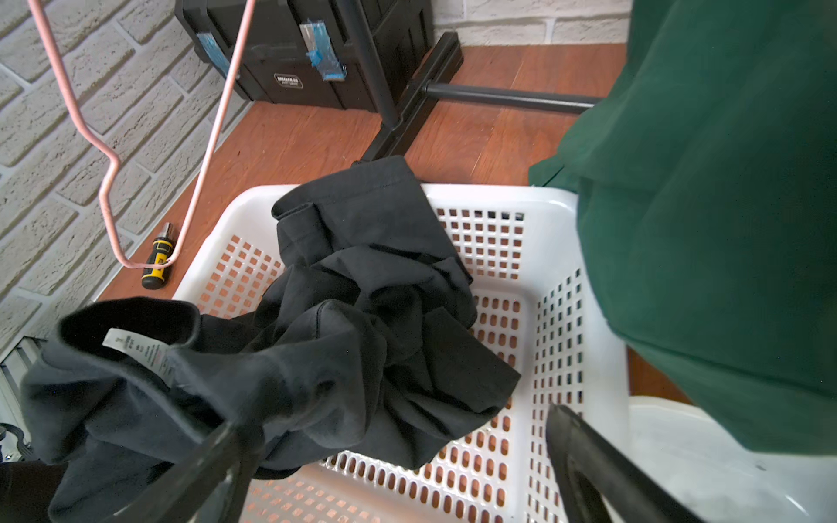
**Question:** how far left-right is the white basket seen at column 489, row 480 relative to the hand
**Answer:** 6.5cm right

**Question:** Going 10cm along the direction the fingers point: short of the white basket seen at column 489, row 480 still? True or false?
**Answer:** false

